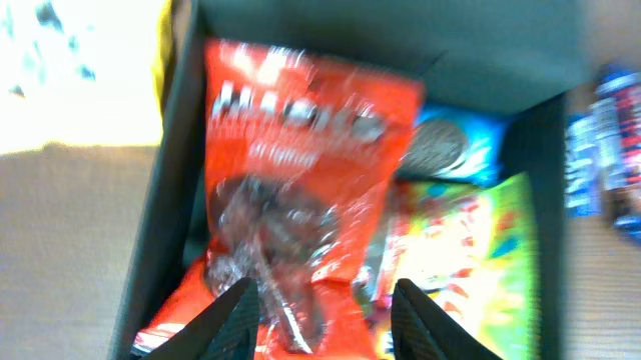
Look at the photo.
1. If sunlight bounced off a mirror at the red snack packet at pixel (290, 170) and landed on the blue cookie packet at pixel (451, 150), which way in the frame would the reflected light travel, right or left?
Right
2. If this photo were printed on thin paper and viewed through the back against a light, would the red snack packet at pixel (290, 170) appear to the right or left of the blue cookie packet at pixel (451, 150)?
Right
